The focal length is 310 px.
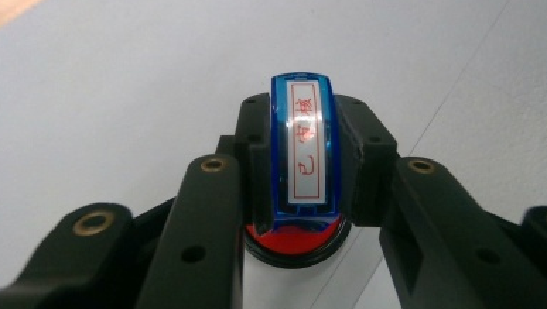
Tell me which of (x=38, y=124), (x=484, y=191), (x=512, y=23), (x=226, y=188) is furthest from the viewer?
(x=512, y=23)

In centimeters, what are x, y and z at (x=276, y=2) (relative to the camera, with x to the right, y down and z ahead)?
(0.2, -12.2, 24.2)

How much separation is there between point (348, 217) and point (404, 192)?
0.027 meters

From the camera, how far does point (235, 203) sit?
0.066m

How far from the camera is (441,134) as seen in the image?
195mm

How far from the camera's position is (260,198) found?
92mm

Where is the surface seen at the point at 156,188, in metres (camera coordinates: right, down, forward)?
(-0.070, 0.020, 0.184)

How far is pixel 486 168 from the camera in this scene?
186 millimetres

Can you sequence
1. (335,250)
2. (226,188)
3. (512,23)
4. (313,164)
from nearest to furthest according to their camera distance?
(226,188)
(313,164)
(335,250)
(512,23)

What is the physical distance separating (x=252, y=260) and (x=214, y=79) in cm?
12.3

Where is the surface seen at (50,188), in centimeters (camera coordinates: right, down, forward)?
(-13.4, 2.0, 18.5)

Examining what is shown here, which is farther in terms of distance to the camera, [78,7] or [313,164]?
[78,7]

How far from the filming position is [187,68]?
21.8cm

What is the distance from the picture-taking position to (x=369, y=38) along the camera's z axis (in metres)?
0.226

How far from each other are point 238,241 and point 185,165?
0.137 metres

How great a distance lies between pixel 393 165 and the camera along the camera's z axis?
0.086 meters

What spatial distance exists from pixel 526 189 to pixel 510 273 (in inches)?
6.80

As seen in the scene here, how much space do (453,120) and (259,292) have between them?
6.38 inches

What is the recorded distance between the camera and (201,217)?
62mm

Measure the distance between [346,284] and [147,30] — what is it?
0.223 m

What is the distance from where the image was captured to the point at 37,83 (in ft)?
0.704

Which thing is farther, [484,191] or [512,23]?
[512,23]

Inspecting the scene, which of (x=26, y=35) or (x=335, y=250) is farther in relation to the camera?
(x=26, y=35)
